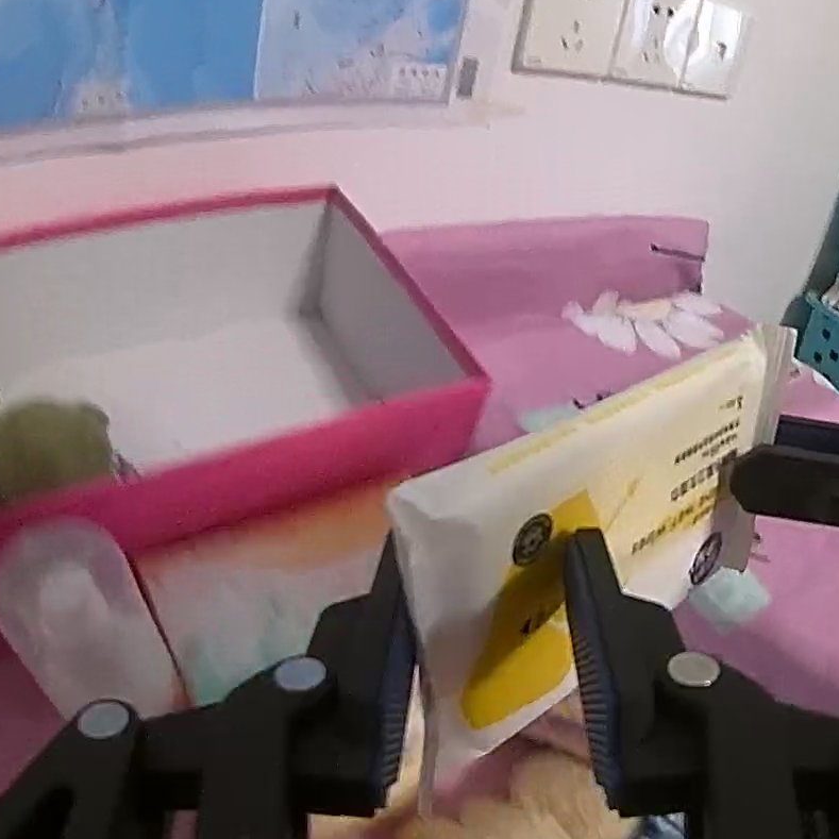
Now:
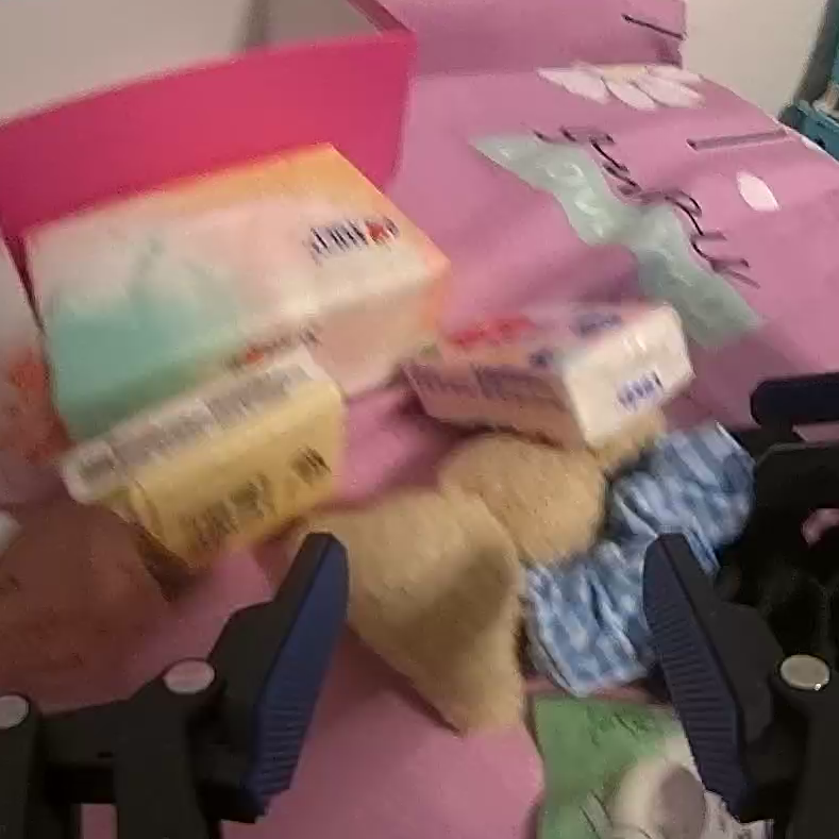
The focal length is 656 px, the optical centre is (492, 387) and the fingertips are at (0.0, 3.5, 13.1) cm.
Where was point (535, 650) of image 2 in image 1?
out of view
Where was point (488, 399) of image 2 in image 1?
[552, 722]
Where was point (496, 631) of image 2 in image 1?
out of view
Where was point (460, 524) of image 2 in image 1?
[535, 833]
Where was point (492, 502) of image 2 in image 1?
[561, 818]
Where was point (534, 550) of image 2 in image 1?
out of view
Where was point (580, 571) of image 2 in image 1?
out of view
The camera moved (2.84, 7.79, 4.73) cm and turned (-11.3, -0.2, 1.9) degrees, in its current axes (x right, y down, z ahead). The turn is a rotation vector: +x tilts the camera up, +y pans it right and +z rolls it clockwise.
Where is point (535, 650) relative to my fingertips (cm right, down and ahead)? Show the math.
Same point in image 1: out of view, so can't triangulate
Depth ~ 15.7 cm
Right of the camera ~ 1.1 cm
Down from the camera ~ 6.7 cm
Offset = (right, down, depth) - fingertips = (1.1, 6.7, 15.7) - (0.0, 3.5, 13.1) = (1.1, 3.2, 2.6) cm
Would closing now pinch that exact spot? no
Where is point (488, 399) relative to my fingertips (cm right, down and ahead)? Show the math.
Same point in image 1: (552, 722)
Lens distortion: too large to triangulate
Depth ~ 18.9 cm
Right of the camera = (x - centre x) * depth / focal length = (488 - 492) * 18.9 / 656 = -0.1 cm
Down from the camera = (y - centre y) * depth / focal length = (399 - 387) * 18.9 / 656 = 0.3 cm
Offset = (right, down, depth) - fingertips = (-0.1, 0.3, 18.9) - (0.0, 3.5, 13.1) = (-0.1, -3.2, 5.8) cm
Would closing now pinch that exact spot? no
